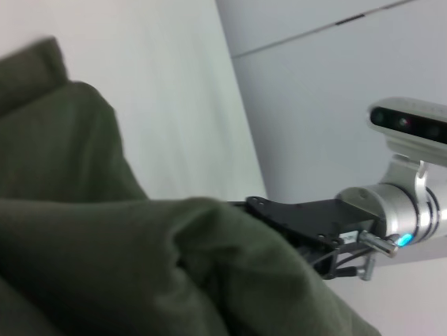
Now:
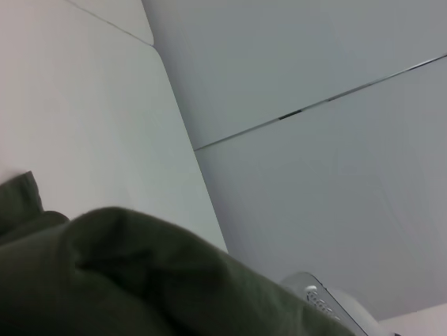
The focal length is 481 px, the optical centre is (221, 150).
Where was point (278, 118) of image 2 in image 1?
[334, 23]
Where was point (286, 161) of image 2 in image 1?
[337, 76]
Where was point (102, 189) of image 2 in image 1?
[113, 101]
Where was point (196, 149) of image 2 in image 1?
[234, 56]
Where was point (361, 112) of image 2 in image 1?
[439, 21]
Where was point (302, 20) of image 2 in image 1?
out of view
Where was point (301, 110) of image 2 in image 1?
[364, 14]
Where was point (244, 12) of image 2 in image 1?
out of view
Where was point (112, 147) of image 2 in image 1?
[129, 49]
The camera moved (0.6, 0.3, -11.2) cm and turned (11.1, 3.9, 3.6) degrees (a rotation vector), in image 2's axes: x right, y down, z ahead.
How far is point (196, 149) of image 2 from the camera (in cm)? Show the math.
Same point in image 1: (234, 56)
Lens distortion: small
Corrected for the turn = (234, 56) rotated by (-11.1, -3.9, -3.6) degrees = (198, 151)
Shift in x = 198 − 196 = 2 px, too small to triangulate
Depth by eye ≈ 90.0 cm
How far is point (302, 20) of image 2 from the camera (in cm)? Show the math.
Same point in image 1: out of view, so can't triangulate
Depth by eye ≈ 84.3 cm
